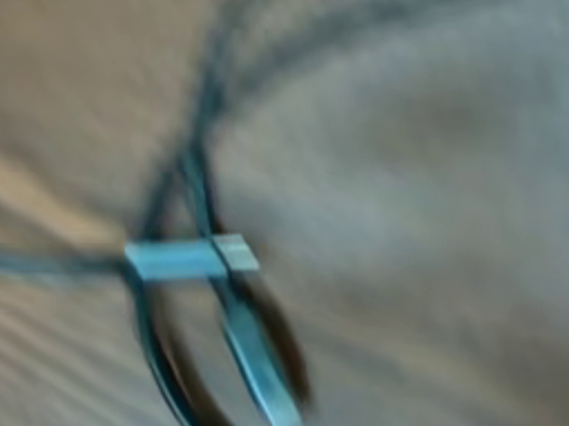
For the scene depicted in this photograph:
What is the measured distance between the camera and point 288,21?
173 mm

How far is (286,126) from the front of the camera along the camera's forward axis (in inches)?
6.87

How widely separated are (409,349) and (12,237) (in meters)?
0.106

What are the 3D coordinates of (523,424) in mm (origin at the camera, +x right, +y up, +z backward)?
(53, -46, -167)

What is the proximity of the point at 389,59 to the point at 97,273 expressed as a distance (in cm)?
9.1

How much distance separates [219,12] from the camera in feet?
0.579

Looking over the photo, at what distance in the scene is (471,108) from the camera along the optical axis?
0.165 m

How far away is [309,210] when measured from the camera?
174mm

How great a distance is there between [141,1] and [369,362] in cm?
10.5

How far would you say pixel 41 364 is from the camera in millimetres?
193

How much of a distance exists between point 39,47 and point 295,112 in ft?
0.237

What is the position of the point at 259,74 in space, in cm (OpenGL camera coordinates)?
(-0.6, 3.4, -17.5)

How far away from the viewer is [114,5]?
182mm

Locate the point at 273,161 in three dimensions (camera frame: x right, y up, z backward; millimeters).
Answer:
(-3, 13, -176)

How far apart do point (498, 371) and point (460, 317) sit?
1.4 centimetres

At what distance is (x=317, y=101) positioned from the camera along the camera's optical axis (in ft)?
0.566

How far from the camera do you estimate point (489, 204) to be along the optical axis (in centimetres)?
16.5

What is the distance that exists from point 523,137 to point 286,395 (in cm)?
8.2
